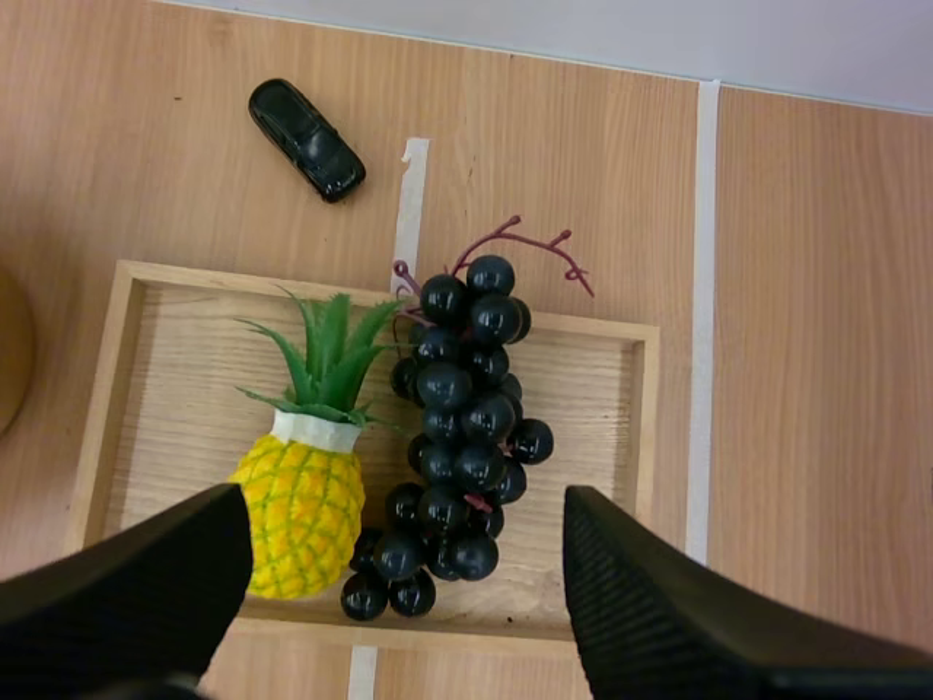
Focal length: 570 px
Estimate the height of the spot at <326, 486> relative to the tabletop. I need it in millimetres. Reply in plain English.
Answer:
Measured up from the tabletop, the spot at <326, 486> is at 60 mm.
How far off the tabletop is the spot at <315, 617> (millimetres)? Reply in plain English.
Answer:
Measured up from the tabletop, the spot at <315, 617> is at 17 mm.
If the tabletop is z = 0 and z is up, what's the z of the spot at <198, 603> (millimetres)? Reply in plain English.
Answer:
The spot at <198, 603> is 187 mm above the tabletop.
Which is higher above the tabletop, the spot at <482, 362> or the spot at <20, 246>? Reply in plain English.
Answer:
The one that's higher is the spot at <482, 362>.
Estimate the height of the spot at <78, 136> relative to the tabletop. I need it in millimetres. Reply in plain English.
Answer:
The spot at <78, 136> is 0 mm above the tabletop.
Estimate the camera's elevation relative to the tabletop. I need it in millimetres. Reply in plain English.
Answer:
The camera is 291 mm above the tabletop.
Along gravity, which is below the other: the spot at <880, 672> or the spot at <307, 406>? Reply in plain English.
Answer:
Of the spot at <880, 672> and the spot at <307, 406>, the spot at <307, 406> is lower.
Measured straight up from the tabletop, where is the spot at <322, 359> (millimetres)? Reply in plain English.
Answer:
Relative to the tabletop, the height of the spot at <322, 359> is 57 mm.
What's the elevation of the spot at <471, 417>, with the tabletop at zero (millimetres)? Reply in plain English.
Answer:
Relative to the tabletop, the height of the spot at <471, 417> is 71 mm.
